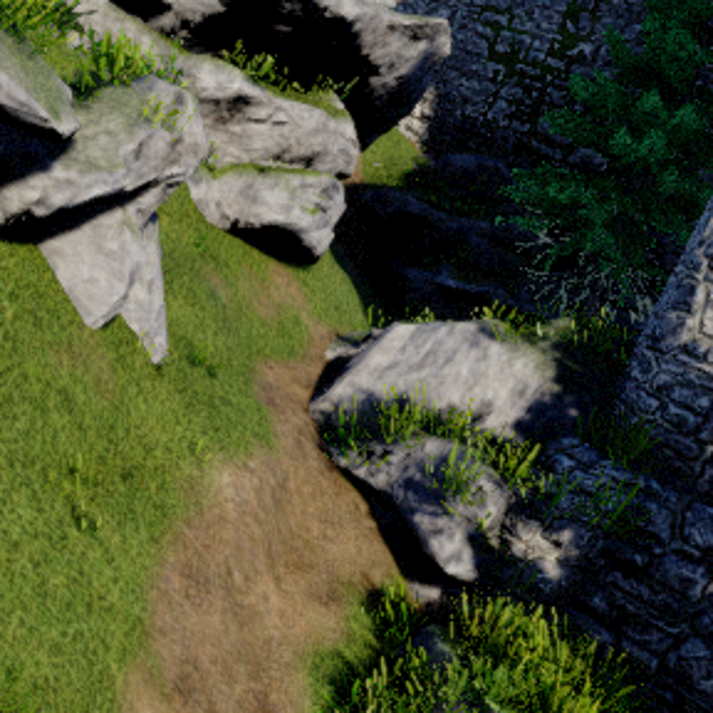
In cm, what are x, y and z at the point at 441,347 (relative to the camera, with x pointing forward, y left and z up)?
(1211, -120, 16)

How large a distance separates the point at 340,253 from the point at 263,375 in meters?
7.78

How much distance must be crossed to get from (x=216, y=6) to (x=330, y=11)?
223 centimetres

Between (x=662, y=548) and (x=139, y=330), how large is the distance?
6.76 m

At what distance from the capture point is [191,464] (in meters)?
8.90

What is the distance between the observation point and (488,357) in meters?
11.8

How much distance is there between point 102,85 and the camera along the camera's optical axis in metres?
8.88

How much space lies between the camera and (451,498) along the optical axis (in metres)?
10.4

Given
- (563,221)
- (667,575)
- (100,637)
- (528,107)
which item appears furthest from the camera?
(528,107)

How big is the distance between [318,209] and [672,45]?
26.4 ft

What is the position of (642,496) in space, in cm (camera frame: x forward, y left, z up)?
(1026, -343, -169)

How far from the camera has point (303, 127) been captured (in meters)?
14.9

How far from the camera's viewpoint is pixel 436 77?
2624 centimetres

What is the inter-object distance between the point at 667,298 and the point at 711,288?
0.61 m

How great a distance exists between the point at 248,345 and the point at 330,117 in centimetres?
558

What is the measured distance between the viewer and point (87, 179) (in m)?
7.83

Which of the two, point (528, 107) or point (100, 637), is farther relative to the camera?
point (528, 107)

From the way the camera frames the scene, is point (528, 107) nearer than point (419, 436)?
No

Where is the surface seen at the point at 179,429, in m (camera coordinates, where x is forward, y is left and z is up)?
(9.12, 2.11, -0.84)

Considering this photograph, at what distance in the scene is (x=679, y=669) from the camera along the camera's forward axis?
32.0ft

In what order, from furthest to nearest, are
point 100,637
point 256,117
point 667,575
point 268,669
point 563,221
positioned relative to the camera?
point 563,221
point 256,117
point 667,575
point 268,669
point 100,637

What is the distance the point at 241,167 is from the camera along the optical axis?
1458 cm

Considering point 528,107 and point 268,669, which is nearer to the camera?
point 268,669
